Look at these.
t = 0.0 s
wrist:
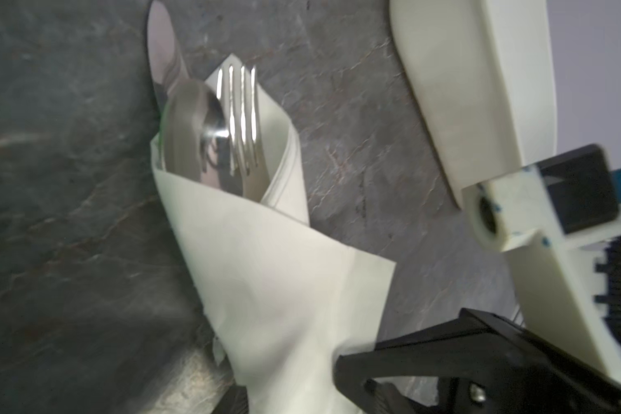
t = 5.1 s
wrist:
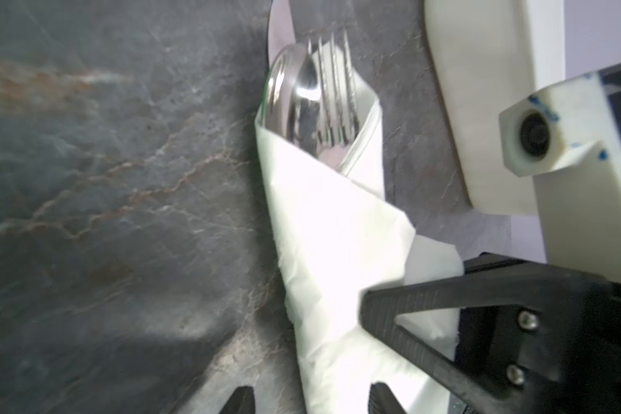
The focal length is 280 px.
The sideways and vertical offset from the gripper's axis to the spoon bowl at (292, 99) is 0.4cm left and 8.6cm up.
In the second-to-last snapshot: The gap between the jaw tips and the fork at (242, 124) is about 11.1cm.
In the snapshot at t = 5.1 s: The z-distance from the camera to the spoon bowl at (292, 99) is 10.7cm.
